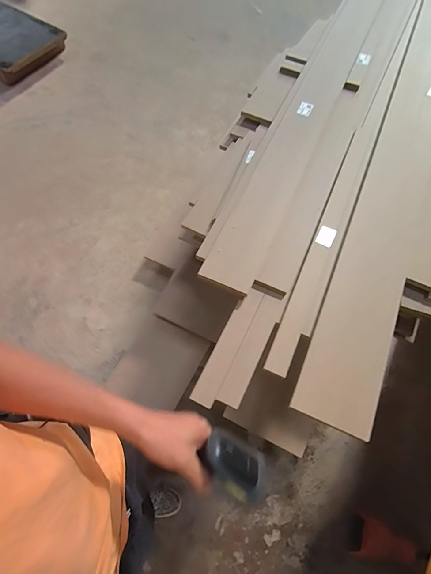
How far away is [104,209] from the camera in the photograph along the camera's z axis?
6.132 ft

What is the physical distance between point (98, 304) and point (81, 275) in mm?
240

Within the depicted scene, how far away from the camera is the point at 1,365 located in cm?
35.4

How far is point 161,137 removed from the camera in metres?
2.201

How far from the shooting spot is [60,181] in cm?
195.8

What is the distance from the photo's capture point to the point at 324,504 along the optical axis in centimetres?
129.6

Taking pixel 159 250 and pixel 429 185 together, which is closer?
pixel 429 185

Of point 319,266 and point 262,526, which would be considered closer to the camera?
point 319,266

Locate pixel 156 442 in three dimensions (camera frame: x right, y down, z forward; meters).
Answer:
(-0.076, 0.201, 0.381)

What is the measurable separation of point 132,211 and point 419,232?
1.450 meters

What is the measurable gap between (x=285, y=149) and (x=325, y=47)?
544 millimetres

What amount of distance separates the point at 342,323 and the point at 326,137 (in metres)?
0.605

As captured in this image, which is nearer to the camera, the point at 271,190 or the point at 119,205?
the point at 271,190

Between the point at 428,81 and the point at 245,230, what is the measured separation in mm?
945

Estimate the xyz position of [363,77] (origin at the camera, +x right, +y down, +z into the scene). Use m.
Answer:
(0.499, -0.708, 1.166)

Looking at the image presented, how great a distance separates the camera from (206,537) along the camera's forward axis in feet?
3.809

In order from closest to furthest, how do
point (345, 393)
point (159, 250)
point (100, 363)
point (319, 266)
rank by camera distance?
point (345, 393) < point (319, 266) < point (100, 363) < point (159, 250)

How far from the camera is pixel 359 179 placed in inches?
38.93

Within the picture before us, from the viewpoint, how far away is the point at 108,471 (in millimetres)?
489

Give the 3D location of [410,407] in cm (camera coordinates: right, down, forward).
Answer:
(86.4, 54.8, 141.8)

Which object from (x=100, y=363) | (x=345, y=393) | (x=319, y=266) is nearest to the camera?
(x=345, y=393)

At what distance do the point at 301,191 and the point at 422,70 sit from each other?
76.9cm

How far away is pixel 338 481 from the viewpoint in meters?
1.332
